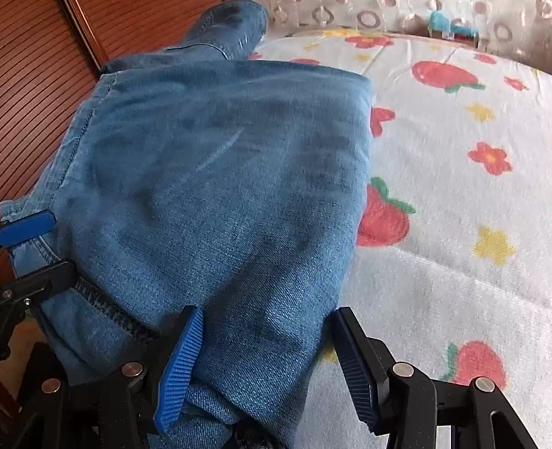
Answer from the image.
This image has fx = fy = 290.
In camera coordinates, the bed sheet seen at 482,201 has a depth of 14.0 cm.
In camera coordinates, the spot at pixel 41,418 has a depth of 4.7 cm.
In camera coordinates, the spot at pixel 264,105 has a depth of 18.3 cm.
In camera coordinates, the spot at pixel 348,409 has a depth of 9.9 cm.
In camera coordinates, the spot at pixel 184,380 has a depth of 8.3 cm.
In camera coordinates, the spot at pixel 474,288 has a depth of 11.3 cm.
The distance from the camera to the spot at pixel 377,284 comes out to 12.7 cm.
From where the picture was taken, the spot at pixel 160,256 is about 12.8 cm away.
